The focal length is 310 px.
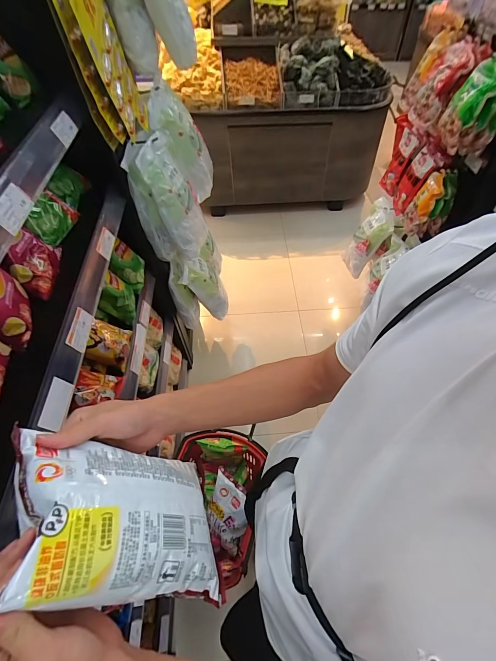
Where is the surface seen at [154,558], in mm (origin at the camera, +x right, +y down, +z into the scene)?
(-84, 209, 271)

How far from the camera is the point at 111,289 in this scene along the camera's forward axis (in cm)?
96.2

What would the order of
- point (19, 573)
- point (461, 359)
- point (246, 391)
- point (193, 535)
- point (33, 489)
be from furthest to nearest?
1. point (246, 391)
2. point (193, 535)
3. point (33, 489)
4. point (19, 573)
5. point (461, 359)

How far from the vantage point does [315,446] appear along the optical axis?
342 millimetres

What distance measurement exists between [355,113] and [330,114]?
0.149 metres

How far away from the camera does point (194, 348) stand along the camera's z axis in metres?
1.709

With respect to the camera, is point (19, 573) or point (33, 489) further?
point (33, 489)

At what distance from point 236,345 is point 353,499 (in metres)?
1.531

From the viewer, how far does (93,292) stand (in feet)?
2.676

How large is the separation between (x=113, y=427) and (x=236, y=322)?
1523 millimetres

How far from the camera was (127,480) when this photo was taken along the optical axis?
0.306 metres

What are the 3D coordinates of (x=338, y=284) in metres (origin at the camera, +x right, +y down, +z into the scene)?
(0.582, -0.269, 1.966)

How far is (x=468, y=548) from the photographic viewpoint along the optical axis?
147 mm

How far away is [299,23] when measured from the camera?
78.79 inches

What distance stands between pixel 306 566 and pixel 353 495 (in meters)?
0.152

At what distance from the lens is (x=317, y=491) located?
1.044 feet

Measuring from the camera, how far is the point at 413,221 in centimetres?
114.4

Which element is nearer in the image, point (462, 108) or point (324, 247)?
point (462, 108)

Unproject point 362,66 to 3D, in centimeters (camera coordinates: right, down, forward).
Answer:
(72.3, -159.9, 206.1)

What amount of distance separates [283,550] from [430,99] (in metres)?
1.269

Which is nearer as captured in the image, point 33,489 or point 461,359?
point 461,359

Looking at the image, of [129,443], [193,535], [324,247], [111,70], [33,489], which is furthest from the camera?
[324,247]

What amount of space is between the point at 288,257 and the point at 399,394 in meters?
2.027
